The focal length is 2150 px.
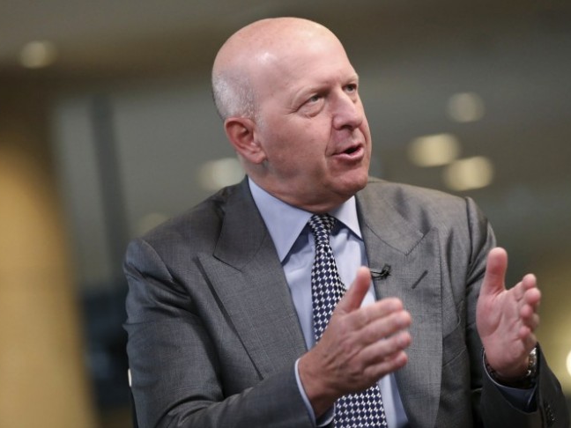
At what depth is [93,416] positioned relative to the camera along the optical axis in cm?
888

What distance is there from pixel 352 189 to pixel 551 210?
3.38 meters

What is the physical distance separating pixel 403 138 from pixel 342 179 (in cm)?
355

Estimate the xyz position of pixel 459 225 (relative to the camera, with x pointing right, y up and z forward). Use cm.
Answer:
(40, -3, 492)

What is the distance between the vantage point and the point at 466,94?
811cm

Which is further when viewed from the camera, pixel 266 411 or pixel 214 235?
pixel 214 235

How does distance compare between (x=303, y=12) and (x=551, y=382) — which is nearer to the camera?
(x=551, y=382)

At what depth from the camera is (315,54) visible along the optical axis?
4744mm

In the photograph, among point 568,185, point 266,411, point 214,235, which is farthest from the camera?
point 568,185

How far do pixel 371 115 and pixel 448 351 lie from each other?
3.74m

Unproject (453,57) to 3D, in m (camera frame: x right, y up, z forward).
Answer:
(0.64, 0.59, 8.13)

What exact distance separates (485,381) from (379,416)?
0.30m

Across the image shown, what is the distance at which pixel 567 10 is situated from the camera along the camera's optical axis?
7.94 meters

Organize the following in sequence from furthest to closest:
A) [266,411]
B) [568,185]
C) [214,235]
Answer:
[568,185], [214,235], [266,411]

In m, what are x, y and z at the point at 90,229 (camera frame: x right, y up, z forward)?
(-0.80, -0.06, 8.84)

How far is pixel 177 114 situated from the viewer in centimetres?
872

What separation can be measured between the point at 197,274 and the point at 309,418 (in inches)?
30.1

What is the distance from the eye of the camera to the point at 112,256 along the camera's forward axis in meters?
8.82

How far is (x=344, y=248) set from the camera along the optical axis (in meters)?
4.89

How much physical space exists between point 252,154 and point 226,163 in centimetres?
365

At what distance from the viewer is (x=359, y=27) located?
27.5 feet

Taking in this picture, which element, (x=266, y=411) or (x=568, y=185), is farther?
(x=568, y=185)

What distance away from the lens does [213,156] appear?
8622mm
